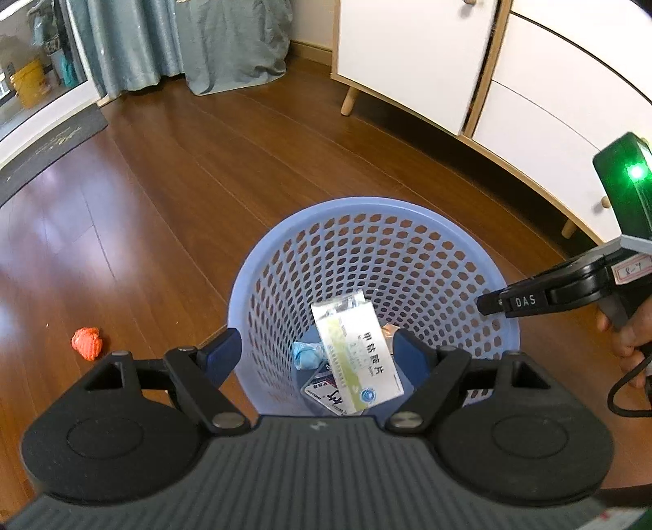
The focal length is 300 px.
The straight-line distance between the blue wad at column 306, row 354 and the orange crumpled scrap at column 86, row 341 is 35 cm.
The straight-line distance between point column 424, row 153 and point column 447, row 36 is 31 cm.
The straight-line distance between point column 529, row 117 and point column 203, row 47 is 92 cm.
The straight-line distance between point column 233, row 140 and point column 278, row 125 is 13 cm.
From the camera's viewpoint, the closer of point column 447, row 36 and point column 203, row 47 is point column 447, row 36.
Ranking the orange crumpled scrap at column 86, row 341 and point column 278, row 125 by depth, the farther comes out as point column 278, row 125.
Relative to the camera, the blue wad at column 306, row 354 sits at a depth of 38 cm.
